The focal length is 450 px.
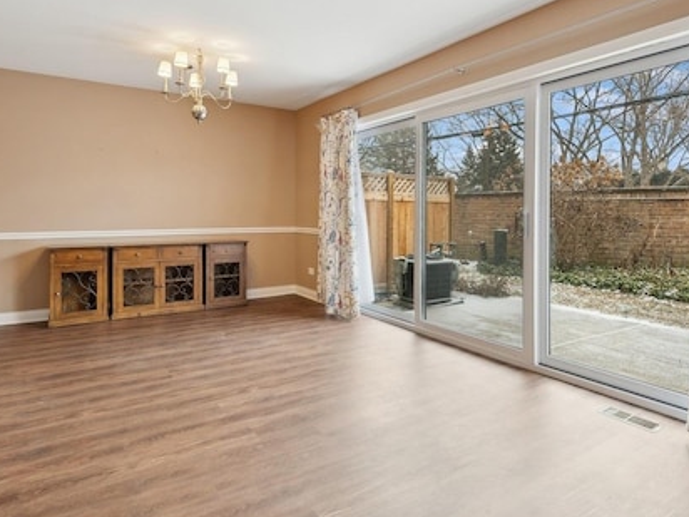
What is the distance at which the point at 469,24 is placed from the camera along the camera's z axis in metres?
3.27

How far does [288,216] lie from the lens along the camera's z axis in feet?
21.0

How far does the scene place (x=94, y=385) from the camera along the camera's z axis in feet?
10.3

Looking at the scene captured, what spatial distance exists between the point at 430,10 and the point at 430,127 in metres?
1.24

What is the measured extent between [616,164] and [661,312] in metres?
0.96

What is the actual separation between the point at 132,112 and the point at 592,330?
5.16 m

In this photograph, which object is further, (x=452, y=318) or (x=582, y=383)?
(x=452, y=318)

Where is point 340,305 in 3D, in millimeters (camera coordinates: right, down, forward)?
(-41, 502, 5080)

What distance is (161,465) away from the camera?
2187 mm

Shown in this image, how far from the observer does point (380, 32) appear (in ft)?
11.4

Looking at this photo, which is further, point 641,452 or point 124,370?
point 124,370

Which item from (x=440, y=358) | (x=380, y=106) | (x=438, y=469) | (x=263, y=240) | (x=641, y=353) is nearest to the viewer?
(x=438, y=469)

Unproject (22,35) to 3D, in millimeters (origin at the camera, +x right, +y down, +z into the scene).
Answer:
(-2666, -1853, 3619)

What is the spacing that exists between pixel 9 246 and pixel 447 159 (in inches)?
180

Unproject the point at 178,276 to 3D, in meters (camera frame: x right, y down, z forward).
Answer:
(-1.93, 0.19, 5.28)

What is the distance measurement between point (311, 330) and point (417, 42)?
2.84 meters

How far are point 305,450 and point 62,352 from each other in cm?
263

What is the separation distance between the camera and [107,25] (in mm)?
3399

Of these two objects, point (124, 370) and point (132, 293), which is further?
point (132, 293)

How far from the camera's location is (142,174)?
5.31m

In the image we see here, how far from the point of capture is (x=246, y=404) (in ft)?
9.32

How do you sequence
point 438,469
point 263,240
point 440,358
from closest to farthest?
point 438,469 → point 440,358 → point 263,240

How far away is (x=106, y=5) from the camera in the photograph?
10.0 feet
